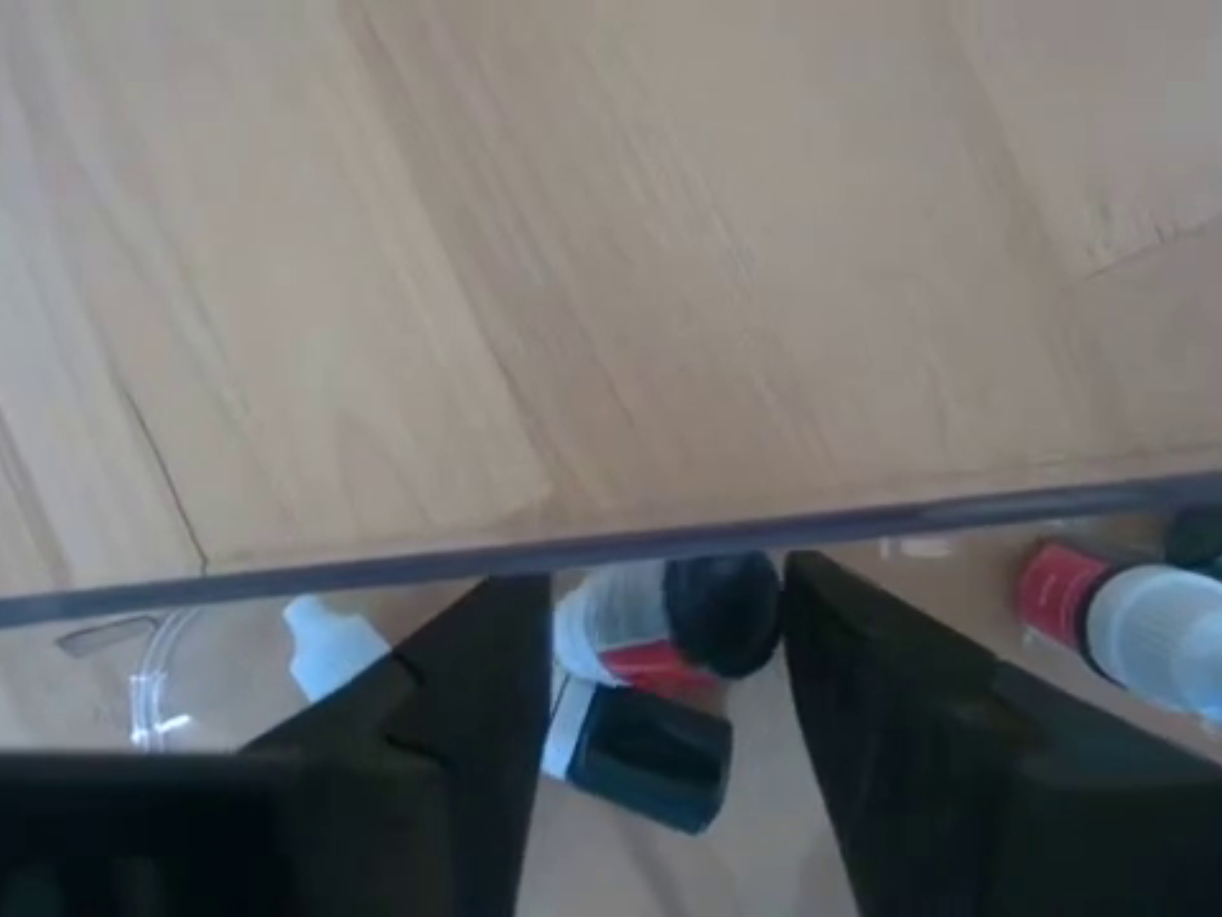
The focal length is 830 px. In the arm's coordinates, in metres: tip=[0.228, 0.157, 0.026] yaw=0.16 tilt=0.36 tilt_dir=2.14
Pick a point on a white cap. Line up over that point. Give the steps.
White cap: pixel (344, 648)
Where the gripper would land: (683, 553)
Error right in the picture: about -0.057 m
Error up in the picture: about -0.016 m
Picture right, in the arm's axes = (cos(yaw), sin(yaw)) = (cos(0.16), sin(0.16)) = (0.987, 0.159)
Picture up, in the arm's axes = (-sin(yaw), cos(yaw)) = (-0.159, 0.987)
Move = error right * picture right + error up * picture up = -0.057 * (0.987, 0.159) + (-0.016) * (-0.159, 0.987) = (-0.054, -0.025) m
New position = tip + move = (0.228, 0.157) + (-0.054, -0.025) = (0.174, 0.132) m
Length of the move = sqrt((-0.054)^2 + (-0.025)^2) = 0.060 m
Lined up before the move (within 0.02 m)? 0.060 >= 0.02, so no
